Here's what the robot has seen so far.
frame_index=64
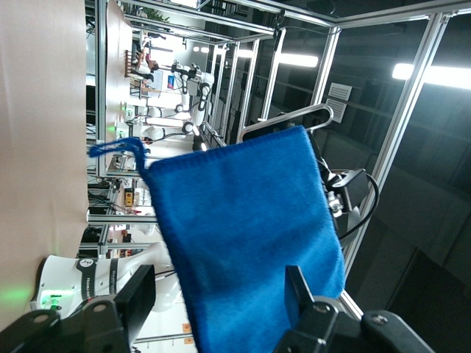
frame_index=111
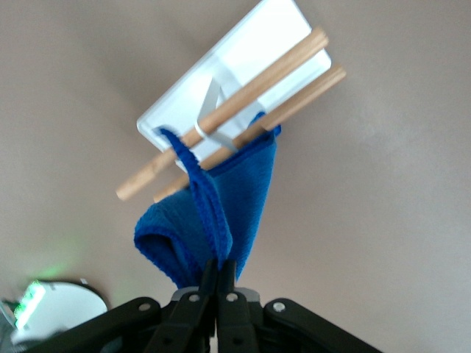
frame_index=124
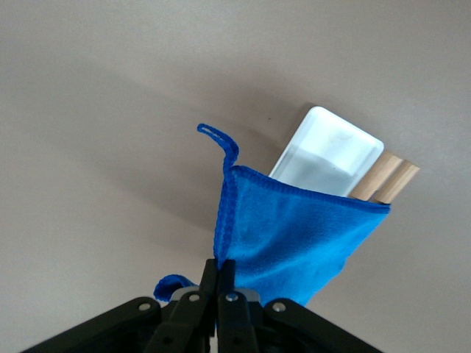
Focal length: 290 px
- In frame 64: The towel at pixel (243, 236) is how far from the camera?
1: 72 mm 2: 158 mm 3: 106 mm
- 2
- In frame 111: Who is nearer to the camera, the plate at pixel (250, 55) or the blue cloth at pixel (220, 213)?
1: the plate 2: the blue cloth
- 2
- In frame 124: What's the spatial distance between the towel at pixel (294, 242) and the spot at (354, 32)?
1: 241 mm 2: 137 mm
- 1
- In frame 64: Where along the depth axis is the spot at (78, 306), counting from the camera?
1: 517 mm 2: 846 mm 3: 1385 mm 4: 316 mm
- 2
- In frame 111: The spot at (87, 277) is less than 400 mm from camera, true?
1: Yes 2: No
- 2
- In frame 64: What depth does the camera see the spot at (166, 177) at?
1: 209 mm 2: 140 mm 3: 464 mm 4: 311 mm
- 2
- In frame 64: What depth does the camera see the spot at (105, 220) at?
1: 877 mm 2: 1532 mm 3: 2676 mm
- 2
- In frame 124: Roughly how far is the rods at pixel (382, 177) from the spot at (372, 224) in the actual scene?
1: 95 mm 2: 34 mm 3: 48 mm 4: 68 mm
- 3
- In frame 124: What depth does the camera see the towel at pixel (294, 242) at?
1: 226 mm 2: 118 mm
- 1
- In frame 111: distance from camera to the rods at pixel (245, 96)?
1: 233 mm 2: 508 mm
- 1
